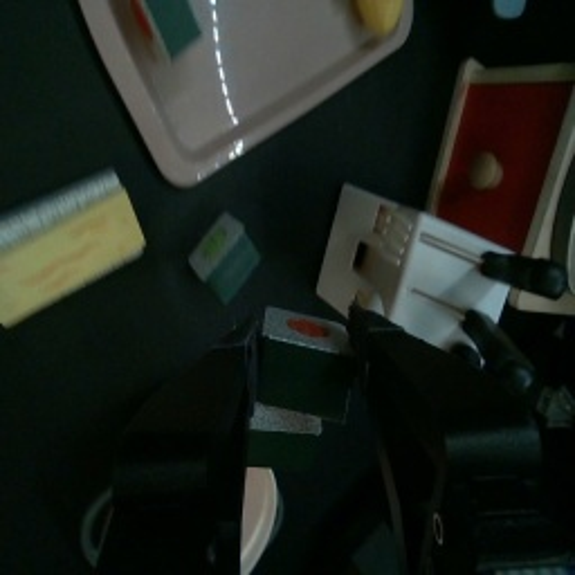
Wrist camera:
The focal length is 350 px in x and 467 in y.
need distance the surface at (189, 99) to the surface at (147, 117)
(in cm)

Best guess: 2.9cm.

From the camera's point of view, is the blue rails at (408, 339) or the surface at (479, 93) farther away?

I can't tell, because I don't see any blue rails.

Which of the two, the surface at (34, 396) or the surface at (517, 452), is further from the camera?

The surface at (34, 396) is further away.

